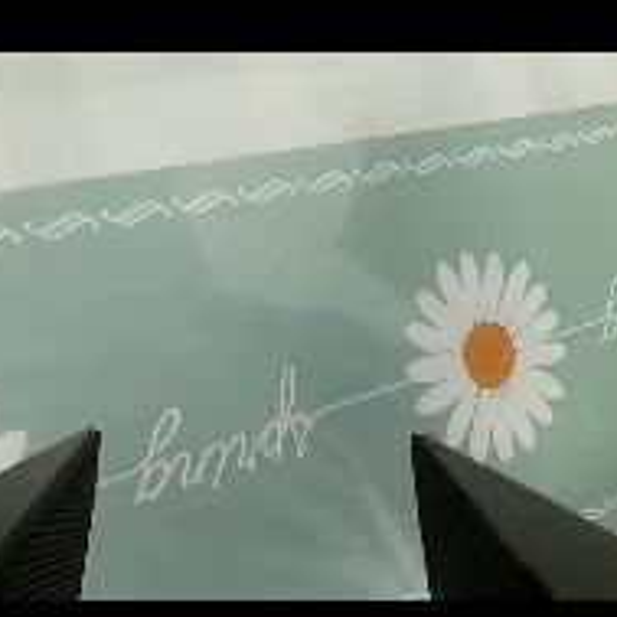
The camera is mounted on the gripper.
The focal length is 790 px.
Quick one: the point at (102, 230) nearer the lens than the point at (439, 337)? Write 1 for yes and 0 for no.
1
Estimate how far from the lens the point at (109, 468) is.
34.1 centimetres
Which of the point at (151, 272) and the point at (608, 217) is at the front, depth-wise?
the point at (151, 272)
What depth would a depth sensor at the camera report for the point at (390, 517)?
41.6 centimetres
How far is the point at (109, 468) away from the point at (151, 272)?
9.1 centimetres
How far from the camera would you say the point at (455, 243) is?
45.4 centimetres
